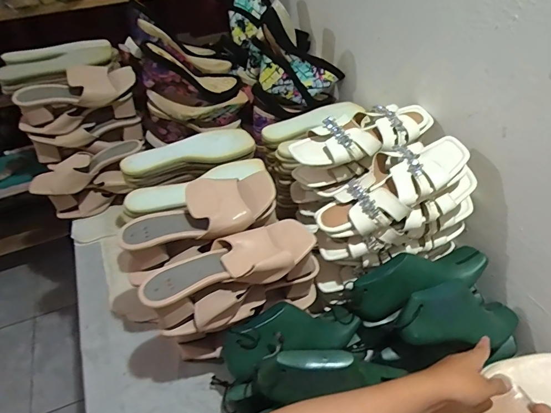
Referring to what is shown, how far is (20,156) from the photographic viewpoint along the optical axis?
3.746 feet

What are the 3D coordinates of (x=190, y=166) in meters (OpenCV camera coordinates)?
(-0.158, -0.075, 0.693)

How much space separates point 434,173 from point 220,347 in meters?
0.413

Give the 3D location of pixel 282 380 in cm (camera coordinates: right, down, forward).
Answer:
(0.9, 22.0, 47.2)

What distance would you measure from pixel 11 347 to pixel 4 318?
0.468 ft

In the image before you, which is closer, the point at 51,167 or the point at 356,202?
the point at 356,202

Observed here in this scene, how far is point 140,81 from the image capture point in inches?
30.42

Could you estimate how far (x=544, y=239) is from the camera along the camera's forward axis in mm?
529

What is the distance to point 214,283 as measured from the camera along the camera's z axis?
482mm

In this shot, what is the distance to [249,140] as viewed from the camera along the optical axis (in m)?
0.711

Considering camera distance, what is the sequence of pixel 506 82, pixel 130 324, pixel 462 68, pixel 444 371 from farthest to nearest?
pixel 130 324 > pixel 462 68 > pixel 506 82 > pixel 444 371

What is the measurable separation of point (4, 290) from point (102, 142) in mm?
985

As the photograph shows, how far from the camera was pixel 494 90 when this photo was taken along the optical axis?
533 mm

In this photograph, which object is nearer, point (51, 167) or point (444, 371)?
point (444, 371)

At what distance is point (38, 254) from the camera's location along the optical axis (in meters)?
1.565

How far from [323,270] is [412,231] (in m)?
0.164

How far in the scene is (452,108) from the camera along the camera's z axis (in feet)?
2.011

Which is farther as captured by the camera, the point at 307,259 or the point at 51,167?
the point at 51,167

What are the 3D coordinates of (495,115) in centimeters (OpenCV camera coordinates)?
(31.9, -13.1, 54.0)

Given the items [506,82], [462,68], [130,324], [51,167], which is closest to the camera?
[506,82]

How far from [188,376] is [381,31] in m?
0.717

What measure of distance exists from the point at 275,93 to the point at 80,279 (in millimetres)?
568

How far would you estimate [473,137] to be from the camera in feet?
1.937
